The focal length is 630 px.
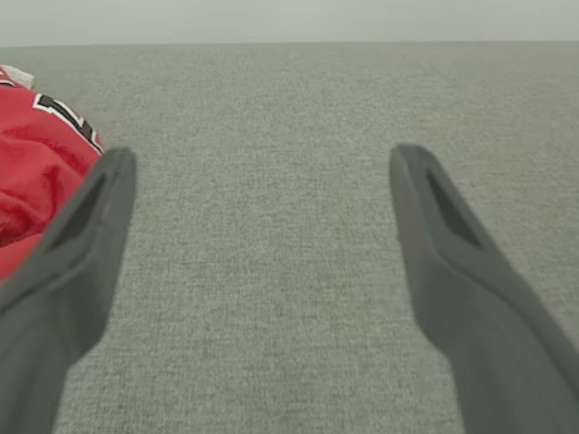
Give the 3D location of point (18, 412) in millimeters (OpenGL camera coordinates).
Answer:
(-30, -21, -68)

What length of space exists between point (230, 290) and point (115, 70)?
23.0 cm

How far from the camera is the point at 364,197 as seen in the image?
0.983ft

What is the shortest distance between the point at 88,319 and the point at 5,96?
0.241 meters

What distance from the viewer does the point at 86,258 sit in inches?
3.28

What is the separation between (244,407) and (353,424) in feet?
0.121

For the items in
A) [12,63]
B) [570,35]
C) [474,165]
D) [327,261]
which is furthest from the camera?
[570,35]

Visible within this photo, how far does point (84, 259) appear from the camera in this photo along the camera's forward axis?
0.083m

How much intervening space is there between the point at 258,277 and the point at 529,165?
0.159m

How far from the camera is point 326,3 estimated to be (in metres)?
0.619

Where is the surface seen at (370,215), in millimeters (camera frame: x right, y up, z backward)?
(37, 2, -289)

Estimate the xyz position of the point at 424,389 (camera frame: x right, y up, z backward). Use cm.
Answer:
(4.7, -6.0, -22.5)

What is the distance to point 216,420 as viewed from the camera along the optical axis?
0.215 metres

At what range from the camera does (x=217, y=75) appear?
1.337 feet

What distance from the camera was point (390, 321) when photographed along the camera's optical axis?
0.804ft

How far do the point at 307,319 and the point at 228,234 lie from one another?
0.057 metres

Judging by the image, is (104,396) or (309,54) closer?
(104,396)

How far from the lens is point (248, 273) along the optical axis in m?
0.260

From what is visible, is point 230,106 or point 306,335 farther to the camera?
point 230,106

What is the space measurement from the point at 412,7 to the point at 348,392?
0.502m

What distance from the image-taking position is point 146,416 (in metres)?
0.215

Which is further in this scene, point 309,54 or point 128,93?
point 309,54

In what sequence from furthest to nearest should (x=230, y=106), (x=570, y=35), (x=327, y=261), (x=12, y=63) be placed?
(x=570, y=35)
(x=12, y=63)
(x=230, y=106)
(x=327, y=261)
